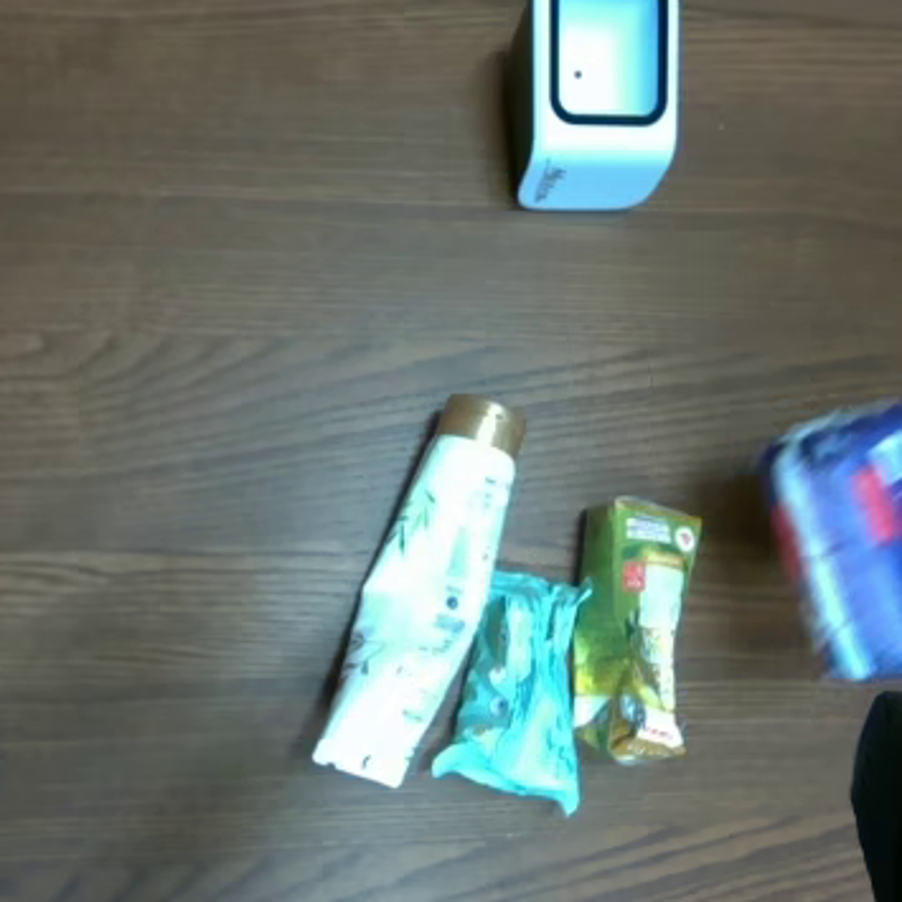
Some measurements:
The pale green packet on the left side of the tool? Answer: nope
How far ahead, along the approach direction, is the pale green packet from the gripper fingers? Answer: ~9.5 inches
